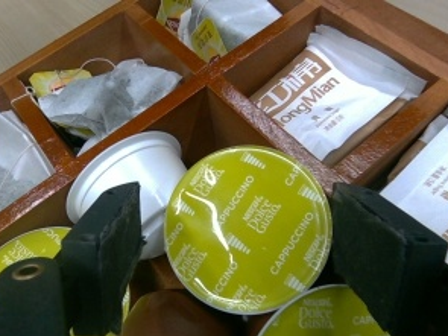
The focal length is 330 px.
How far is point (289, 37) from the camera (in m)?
0.14
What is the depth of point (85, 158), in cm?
12.1
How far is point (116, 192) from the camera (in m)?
0.09
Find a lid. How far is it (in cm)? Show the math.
Pixel: (248, 228)
Endpoints: (248, 146), (248, 313)
Apparent size = 313 - 146 = 167 px
Actual size ≈ 5.2 cm
Depth = focal length * actual size / apparent size = 330 * 5.2 / 167 = 10.3 cm
